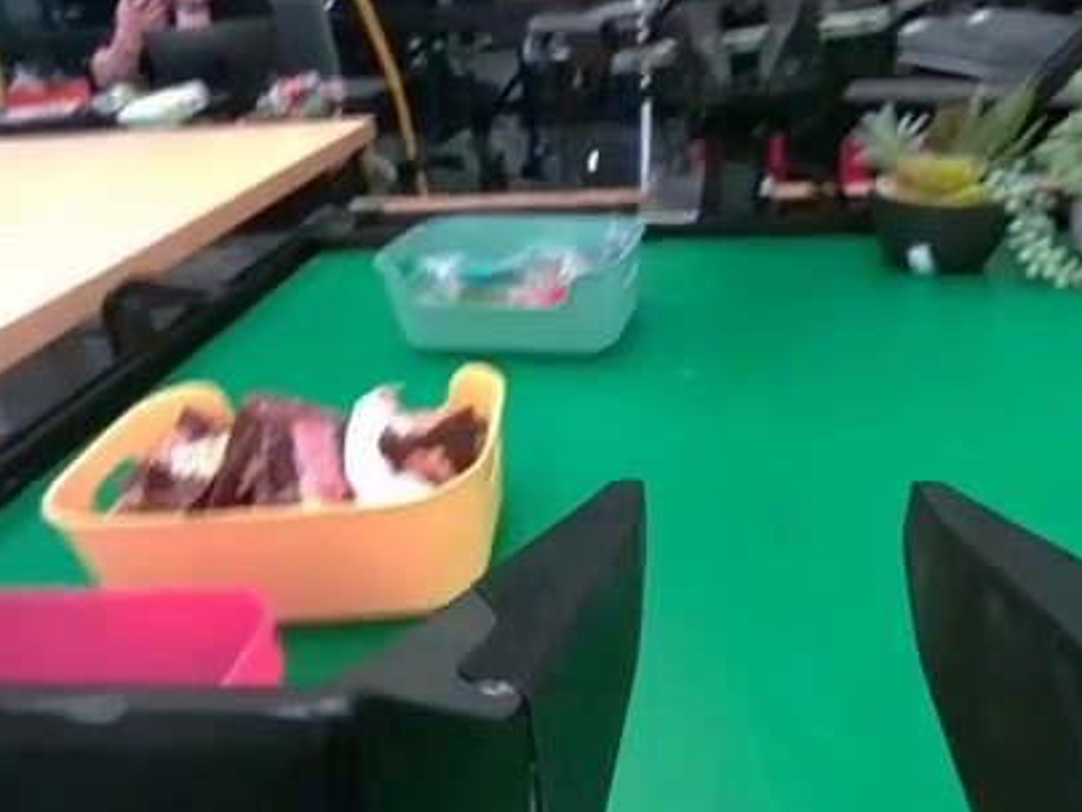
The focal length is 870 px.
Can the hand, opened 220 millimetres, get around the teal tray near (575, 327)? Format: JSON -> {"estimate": true}
